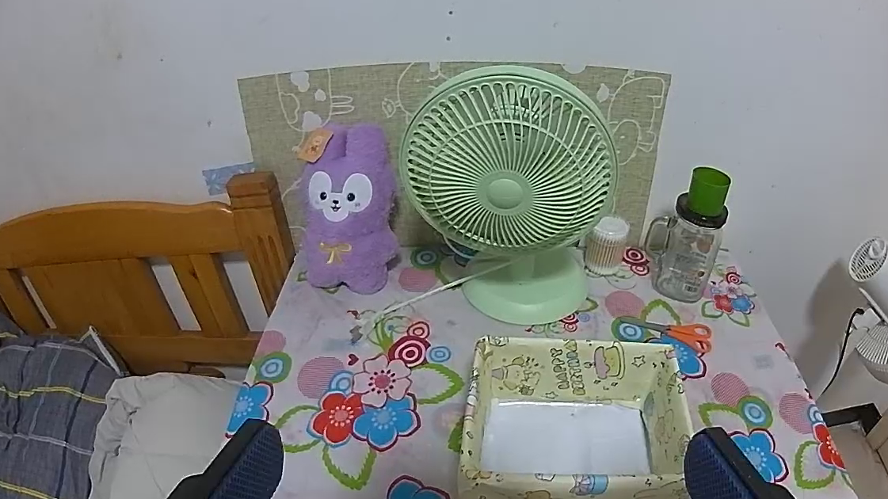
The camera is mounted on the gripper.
Question: Suppose a coordinate system puts the cotton-swab jar at a lower x than the purple plush. Toward which image side, left or right, does x increase?
A) left
B) right
Answer: A)

Question: Starting at the green desk fan in the picture, which direction, right or left, leads horizontally to the purple plush?
A) right
B) left
Answer: B)

Question: Suppose a half-photo thumbnail must exclude the cotton-swab jar. Which half, right or left, should it show?
A) left
B) right
Answer: A)

Question: Suppose we store range-from-camera for the green desk fan and the cotton-swab jar. Which gets the minimum of the two ranges, the green desk fan or the cotton-swab jar?
A) the green desk fan
B) the cotton-swab jar
Answer: A)

Question: Using a depth slice that isolates whichever of the cotton-swab jar and the green desk fan is nearer, would the slice exclude the green desk fan?
A) yes
B) no
Answer: B)

